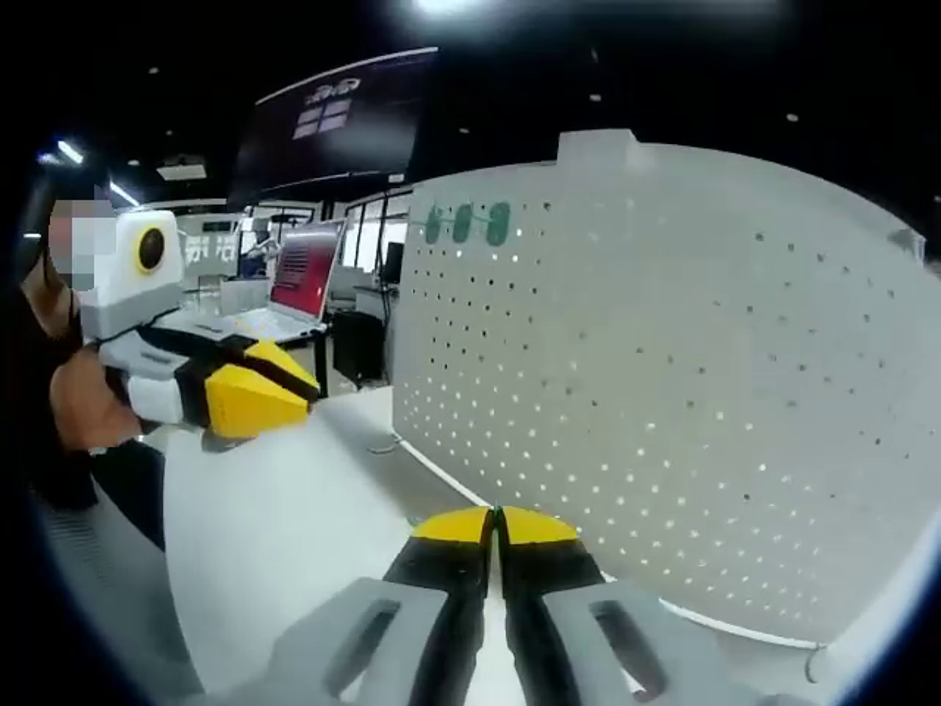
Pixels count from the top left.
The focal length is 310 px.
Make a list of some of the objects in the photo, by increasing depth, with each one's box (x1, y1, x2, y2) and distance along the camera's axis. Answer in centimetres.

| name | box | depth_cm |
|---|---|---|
| green oval hook | [487, 202, 510, 247] | 28.6 |
| green oval hook | [453, 204, 473, 244] | 31.2 |
| green oval hook | [425, 206, 441, 244] | 34.5 |
| laptop with red screen | [231, 221, 346, 343] | 65.9 |
| black office chair | [331, 312, 387, 388] | 243.2 |

